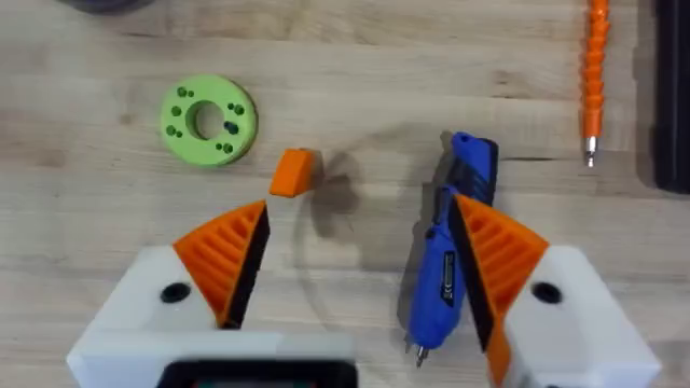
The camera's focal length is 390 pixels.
Could you estimate how far the orange wedge near (291, 171) is from the camera, in millimeters? A rough figure will do. Format: JSON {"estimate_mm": 324}
Could you estimate how far the spot at (164, 73) is from the camera, in millimeters? A rough figure will do. Format: JSON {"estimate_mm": 395}
Could you estimate how far the spot at (345, 263) is from the camera, in millimeters? A rough figure will do. Format: JSON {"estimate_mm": 402}
Could you estimate how far the spot at (571, 52) is from the camera, in millimeters? A rough figure will do. Format: JSON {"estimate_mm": 385}
